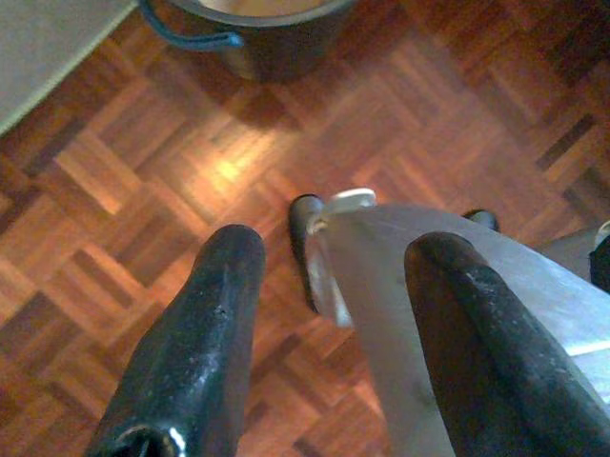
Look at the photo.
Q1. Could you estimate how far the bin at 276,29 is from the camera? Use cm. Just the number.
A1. 36.2

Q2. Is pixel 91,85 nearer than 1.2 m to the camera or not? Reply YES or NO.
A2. YES

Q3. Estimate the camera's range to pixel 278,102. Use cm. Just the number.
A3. 61.5

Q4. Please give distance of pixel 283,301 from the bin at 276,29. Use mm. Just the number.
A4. 415

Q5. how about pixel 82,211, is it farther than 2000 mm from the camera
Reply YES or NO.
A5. NO

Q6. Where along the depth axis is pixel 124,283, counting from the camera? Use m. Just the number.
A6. 0.630

